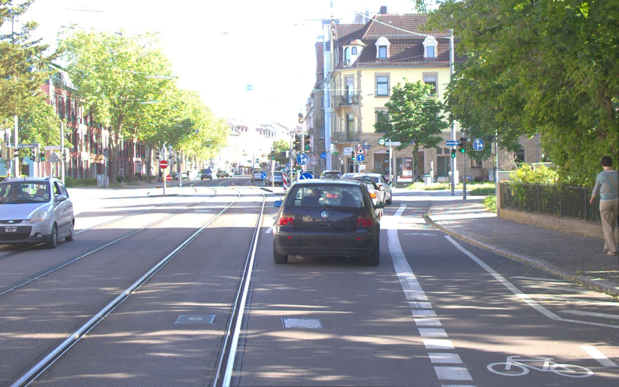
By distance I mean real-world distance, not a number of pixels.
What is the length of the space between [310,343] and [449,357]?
1337 mm

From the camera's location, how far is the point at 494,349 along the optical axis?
9.70 meters

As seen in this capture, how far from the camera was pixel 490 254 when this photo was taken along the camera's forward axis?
20.1 meters

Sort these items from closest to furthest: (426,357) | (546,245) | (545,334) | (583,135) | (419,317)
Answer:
(426,357) → (545,334) → (419,317) → (546,245) → (583,135)

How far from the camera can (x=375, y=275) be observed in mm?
16308

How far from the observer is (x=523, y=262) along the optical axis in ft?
61.1

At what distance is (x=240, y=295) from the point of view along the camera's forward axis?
13581 millimetres

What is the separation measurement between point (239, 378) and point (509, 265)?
34.1 feet

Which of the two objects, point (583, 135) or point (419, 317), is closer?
point (419, 317)

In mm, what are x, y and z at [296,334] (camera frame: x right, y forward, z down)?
(-103, 10352, 1354)

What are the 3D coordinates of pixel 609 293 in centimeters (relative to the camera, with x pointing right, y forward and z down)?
(387, 1416, 133)

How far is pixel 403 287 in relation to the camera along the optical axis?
47.7ft

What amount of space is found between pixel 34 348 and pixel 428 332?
3.66 metres

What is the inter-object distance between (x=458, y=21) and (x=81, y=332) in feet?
42.0

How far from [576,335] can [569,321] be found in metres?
0.94

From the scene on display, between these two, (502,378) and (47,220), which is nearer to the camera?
(502,378)

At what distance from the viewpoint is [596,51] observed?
1590cm

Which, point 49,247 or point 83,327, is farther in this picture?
point 49,247

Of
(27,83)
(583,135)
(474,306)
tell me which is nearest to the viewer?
(474,306)

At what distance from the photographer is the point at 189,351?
30.9 feet

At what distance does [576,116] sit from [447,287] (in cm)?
1063

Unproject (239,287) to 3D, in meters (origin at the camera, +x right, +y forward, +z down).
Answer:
(-0.89, 14.39, 1.27)

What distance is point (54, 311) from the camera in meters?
12.2
